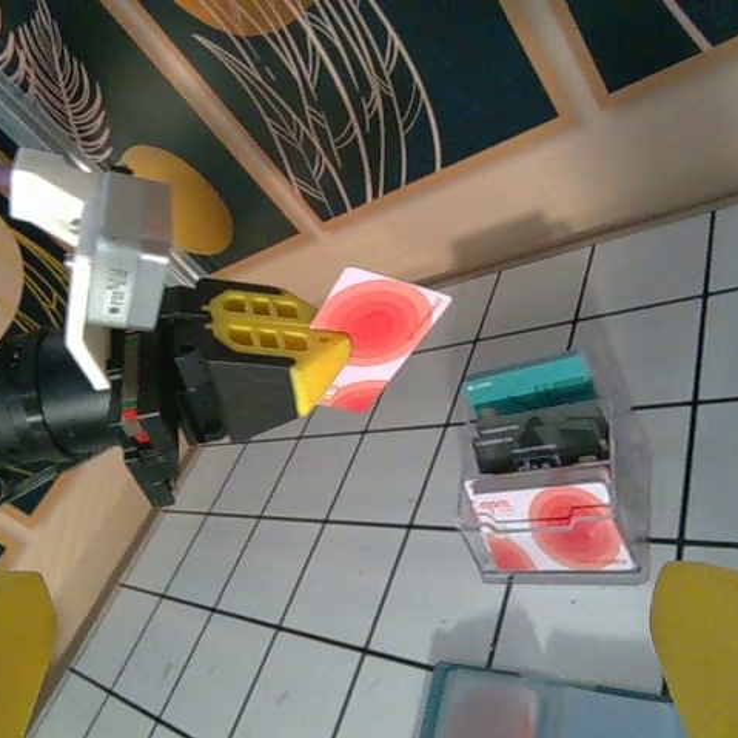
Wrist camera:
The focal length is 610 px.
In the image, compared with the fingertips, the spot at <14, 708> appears lower.
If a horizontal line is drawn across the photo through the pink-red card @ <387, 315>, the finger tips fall below it.
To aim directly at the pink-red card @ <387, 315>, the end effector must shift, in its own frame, down.
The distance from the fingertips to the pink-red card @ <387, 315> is 18.5 cm.
